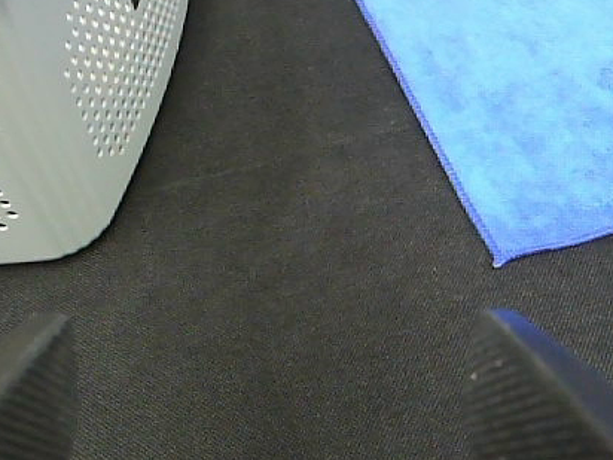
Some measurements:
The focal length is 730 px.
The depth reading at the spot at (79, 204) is 413 mm.
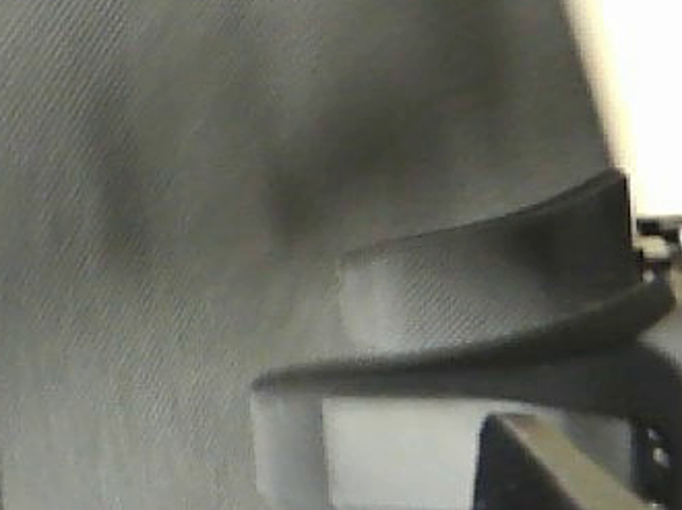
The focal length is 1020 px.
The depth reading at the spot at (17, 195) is 251 mm.
